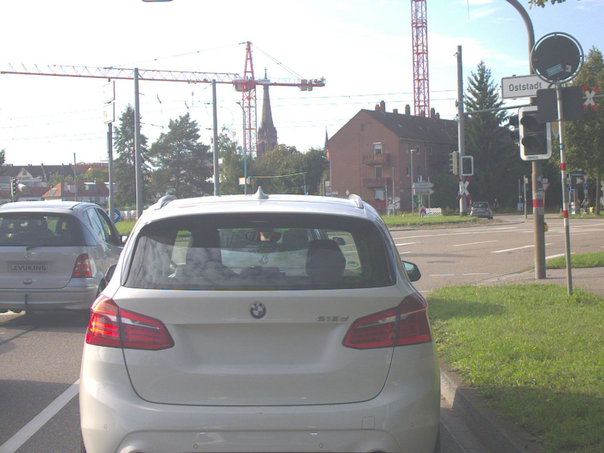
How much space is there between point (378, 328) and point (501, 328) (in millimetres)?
7637

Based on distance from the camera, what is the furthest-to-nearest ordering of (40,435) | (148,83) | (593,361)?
1. (148,83)
2. (593,361)
3. (40,435)

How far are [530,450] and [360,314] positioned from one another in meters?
1.97

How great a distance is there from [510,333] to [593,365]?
2624 millimetres

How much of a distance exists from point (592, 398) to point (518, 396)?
19.8 inches

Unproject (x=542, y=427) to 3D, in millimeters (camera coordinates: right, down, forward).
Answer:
(1441, 1198, 7792)

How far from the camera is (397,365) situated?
5911 mm

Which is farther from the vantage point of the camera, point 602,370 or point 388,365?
point 602,370

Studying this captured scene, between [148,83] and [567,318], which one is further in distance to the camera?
[148,83]

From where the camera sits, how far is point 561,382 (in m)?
9.48

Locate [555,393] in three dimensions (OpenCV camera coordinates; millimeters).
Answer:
(1754, 1150, 8995)

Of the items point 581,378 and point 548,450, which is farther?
point 581,378

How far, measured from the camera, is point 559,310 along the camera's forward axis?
51.9 feet

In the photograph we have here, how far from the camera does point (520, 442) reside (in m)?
7.57

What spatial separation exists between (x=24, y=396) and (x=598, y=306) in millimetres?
8483

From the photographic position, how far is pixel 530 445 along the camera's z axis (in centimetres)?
742

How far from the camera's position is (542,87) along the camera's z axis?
23.7 m

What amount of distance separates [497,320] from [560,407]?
6.13 metres

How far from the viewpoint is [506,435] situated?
25.9 feet

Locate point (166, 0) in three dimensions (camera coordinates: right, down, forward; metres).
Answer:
(-2.43, -4.00, 23.06)

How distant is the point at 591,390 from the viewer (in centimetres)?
902

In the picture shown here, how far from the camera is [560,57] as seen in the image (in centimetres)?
1719

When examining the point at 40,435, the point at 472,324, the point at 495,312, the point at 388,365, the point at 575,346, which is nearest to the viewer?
the point at 388,365
